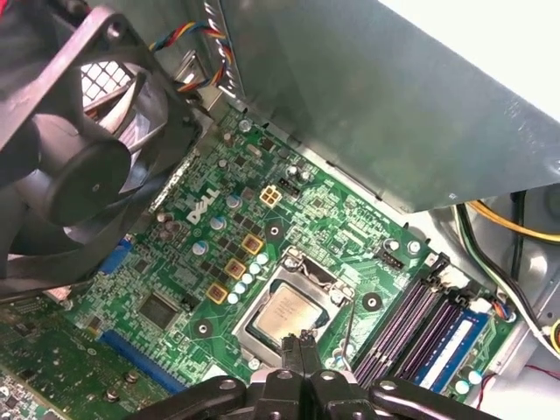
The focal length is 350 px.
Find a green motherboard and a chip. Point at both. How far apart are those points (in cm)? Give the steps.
Green motherboard: at (251, 210), depth ~ 22.2 cm
Chip: at (156, 310), depth ~ 21.5 cm
Offset in the image plane ~ 8.6 cm
Depth offset = 22.2 - 21.5 = 0.7 cm
Straight-line distance = sqrt(offset in the image plane**2 + depth offset**2) = sqrt(8.6**2 + 0.7**2) = 8.6 cm
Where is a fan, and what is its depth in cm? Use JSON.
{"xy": [80, 177], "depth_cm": 11.5}
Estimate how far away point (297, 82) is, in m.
0.15
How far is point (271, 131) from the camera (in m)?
0.23
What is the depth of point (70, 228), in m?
0.15
